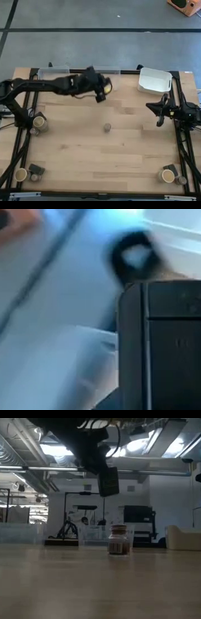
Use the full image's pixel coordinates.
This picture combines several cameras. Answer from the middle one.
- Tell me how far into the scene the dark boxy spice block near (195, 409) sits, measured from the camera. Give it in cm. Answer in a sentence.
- The z-distance from the camera to the dark boxy spice block near (195, 409) is 7.2cm.
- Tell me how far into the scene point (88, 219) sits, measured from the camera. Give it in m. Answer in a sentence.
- In this image, the depth of point (88, 219) is roughly 2.110m.
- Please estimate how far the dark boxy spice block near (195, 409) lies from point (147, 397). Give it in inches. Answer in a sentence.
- The segment joining the dark boxy spice block near (195, 409) and point (147, 397) has a length of 0.4in.
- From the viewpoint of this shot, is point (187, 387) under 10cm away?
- Yes.
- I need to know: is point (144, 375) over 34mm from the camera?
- Yes.
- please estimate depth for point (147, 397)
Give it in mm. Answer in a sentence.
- The depth of point (147, 397) is 75mm.
